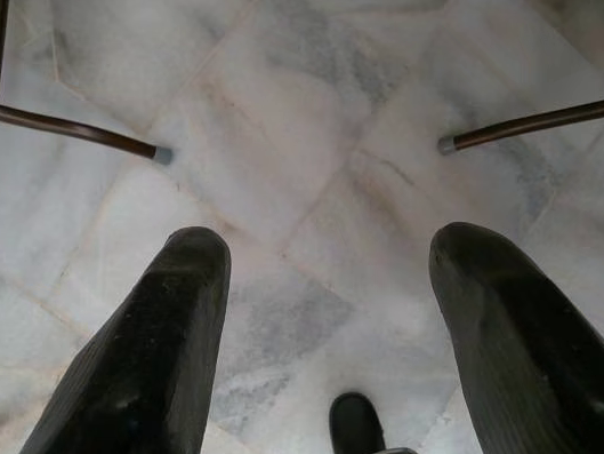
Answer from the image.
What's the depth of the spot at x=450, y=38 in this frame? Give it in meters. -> Maybe 0.744 meters.
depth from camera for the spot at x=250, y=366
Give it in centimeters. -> It's roughly 66.1 centimeters from the lens.
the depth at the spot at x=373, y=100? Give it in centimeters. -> That's 72.2 centimeters.
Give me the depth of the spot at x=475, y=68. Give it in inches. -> It's 28.9 inches away.
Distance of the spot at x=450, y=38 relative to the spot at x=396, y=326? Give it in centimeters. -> I get 46.2 centimeters.
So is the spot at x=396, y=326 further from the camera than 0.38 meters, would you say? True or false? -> true
